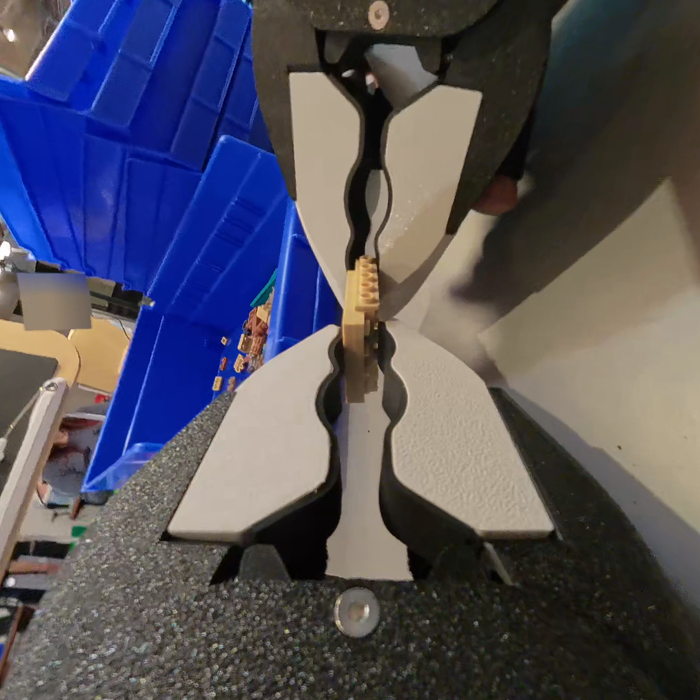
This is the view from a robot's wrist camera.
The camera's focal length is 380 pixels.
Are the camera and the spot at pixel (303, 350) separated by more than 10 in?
no
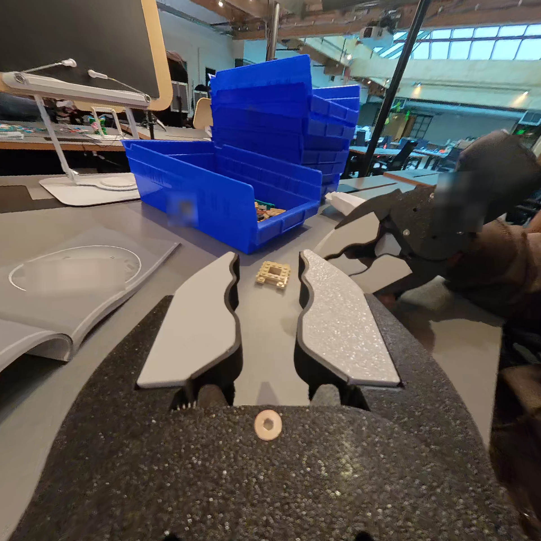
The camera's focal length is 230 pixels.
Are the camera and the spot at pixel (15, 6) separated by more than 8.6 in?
yes
